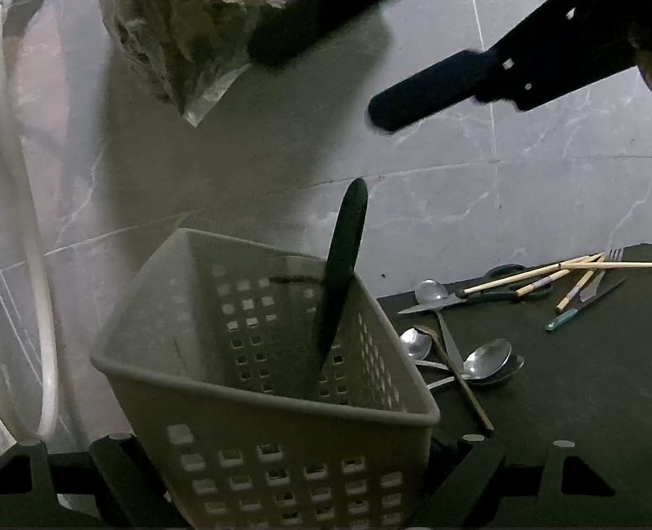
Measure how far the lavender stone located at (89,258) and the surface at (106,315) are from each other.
Lavender stone not found.
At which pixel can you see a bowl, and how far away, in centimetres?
No bowl in this image.
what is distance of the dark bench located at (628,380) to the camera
Around 26.9 cm.
